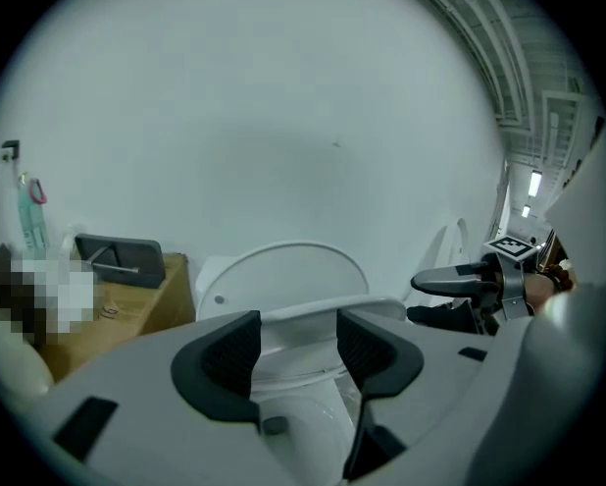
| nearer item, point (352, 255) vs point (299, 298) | Point (299, 298). |
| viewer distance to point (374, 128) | 39 cm. |
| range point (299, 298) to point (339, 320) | 16 cm. |
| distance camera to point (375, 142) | 42 cm. |
